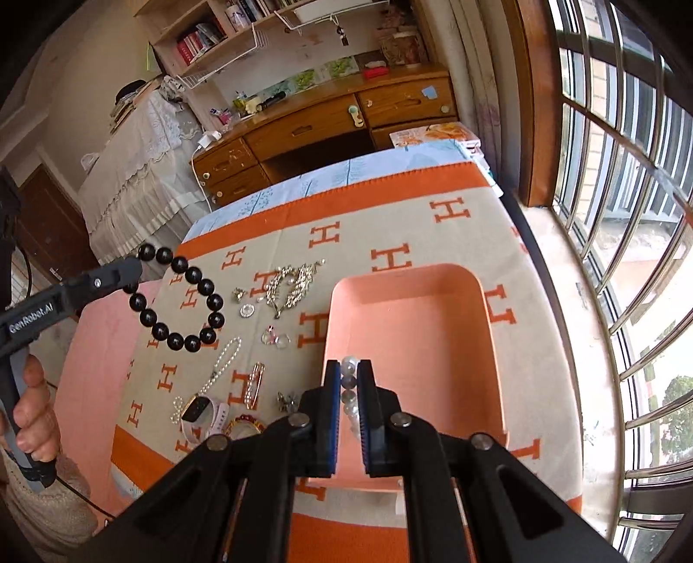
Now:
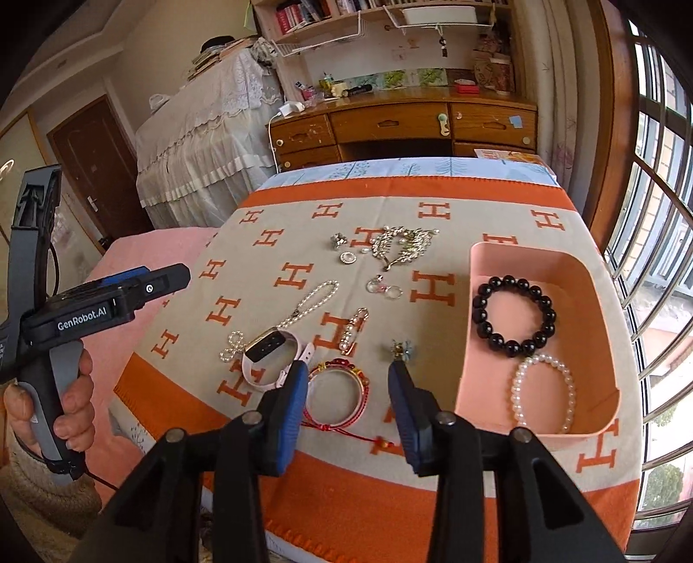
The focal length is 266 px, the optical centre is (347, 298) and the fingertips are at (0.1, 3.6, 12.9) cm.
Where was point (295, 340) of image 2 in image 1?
[211, 402]
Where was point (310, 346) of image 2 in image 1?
[223, 405]
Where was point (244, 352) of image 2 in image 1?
[181, 417]
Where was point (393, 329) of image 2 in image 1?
[284, 379]
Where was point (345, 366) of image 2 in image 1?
[249, 420]
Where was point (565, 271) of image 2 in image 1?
[455, 280]
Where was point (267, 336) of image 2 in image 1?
[192, 402]
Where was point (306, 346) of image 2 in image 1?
[219, 406]
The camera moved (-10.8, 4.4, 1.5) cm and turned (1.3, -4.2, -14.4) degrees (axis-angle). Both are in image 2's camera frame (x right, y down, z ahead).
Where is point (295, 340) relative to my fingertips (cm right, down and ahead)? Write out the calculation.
Match in image 1: (211, 402)
Lens distortion: too large to triangulate
Estimated depth ~ 25.5 cm
Right of the camera = (x - centre x) * depth / focal length = (295 - 347) * 25.5 / 266 = -5.0 cm
Down from the camera = (y - centre y) * depth / focal length = (340 - 298) * 25.5 / 266 = 4.0 cm
From the fingertips = (right, down, depth) - fingertips = (-5.0, 4.0, 25.5) - (0.1, 3.6, 12.9) = (-5.1, 0.4, 12.6) cm
Between the fingers? no
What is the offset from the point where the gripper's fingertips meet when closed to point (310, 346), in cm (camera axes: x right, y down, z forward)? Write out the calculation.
Match in image 1: (223, 405)
Lens distortion: too large to triangulate
Estimated depth ~ 24.4 cm
Right of the camera = (x - centre x) * depth / focal length = (310 - 347) * 24.4 / 266 = -3.4 cm
Down from the camera = (y - centre y) * depth / focal length = (346 - 298) * 24.4 / 266 = 4.4 cm
From the fingertips = (right, down, depth) - fingertips = (-3.4, 4.4, 24.4) - (0.1, 3.6, 12.9) = (-3.5, 0.8, 11.5) cm
Between the fingers? no
